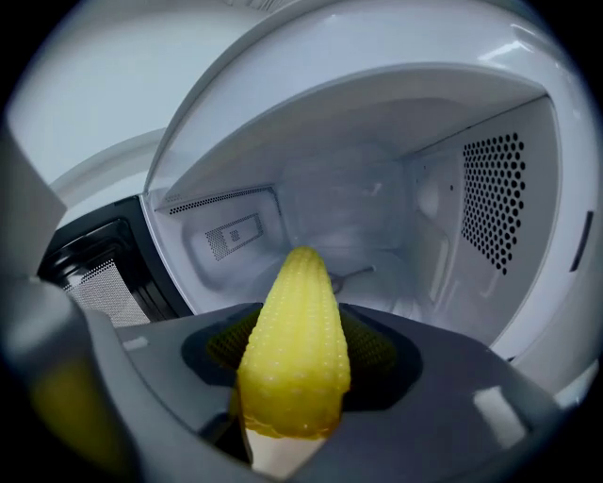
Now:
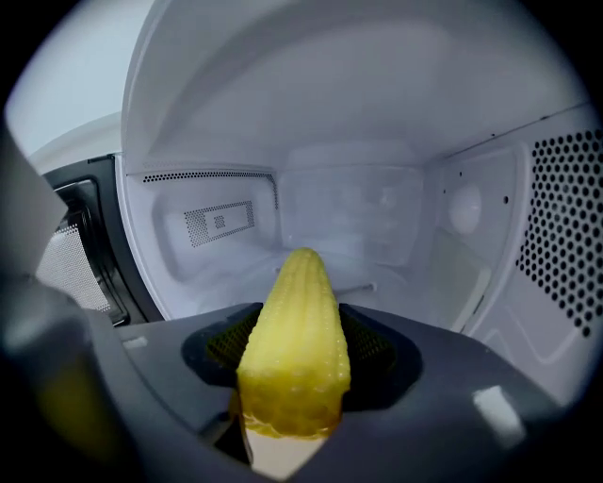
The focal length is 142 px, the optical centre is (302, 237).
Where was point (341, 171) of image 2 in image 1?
[330, 174]
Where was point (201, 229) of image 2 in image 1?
[221, 244]
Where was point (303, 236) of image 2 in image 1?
[307, 235]
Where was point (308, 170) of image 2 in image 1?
[302, 177]
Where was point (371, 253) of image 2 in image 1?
[368, 240]
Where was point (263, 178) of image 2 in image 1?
[264, 191]
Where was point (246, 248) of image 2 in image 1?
[260, 254]
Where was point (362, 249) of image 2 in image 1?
[360, 238]
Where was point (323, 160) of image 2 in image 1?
[313, 168]
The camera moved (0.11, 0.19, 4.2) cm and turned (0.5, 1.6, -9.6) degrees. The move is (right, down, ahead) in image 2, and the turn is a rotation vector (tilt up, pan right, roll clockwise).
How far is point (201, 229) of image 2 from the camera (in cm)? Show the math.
In image 1: (221, 244)
Lens distortion: too large to triangulate
Depth ≈ 19.7 cm
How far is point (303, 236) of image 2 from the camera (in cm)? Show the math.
In image 1: (307, 235)
Lens distortion: small
With the camera's turn undone = (307, 235) rotated by (-0.5, -1.6, 9.6) degrees = (303, 237)
Parallax in y = 237 - 236 = 1 px, too small to triangulate
Depth ≈ 33.4 cm
